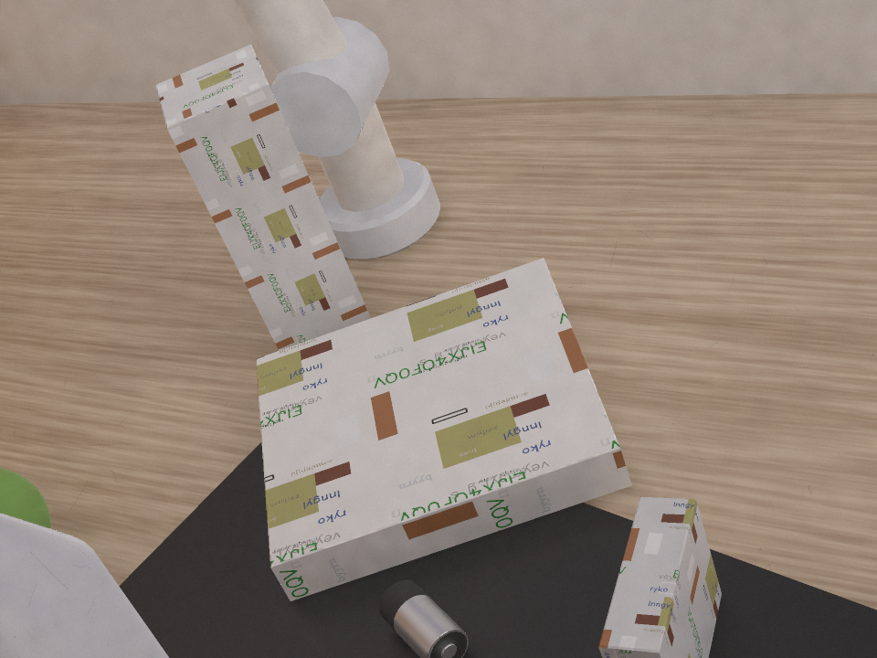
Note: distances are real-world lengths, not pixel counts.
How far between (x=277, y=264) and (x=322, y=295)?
0.042m

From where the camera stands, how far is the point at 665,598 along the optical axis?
0.601 metres

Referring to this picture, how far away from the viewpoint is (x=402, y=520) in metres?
0.750

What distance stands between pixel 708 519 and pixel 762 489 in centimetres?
3.5

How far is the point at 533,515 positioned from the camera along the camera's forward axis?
2.503 ft

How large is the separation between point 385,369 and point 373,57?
0.835 feet

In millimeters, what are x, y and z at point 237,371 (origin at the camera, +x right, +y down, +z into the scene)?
(-147, 31, 968)

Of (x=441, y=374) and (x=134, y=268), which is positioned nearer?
(x=441, y=374)

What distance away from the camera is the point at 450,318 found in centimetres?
88.0

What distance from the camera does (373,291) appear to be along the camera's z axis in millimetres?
993

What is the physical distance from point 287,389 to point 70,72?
0.677 metres

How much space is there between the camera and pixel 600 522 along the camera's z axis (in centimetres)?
74.8

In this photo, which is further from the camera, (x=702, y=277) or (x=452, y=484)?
(x=702, y=277)

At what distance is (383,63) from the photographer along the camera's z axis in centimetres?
98.7

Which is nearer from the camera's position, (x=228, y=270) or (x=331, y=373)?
(x=331, y=373)

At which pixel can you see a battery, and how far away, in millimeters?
(422, 622), 698 millimeters

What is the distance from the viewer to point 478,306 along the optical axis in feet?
2.888

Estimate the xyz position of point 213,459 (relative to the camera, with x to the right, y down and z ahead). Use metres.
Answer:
(-0.153, 0.088, 0.899)
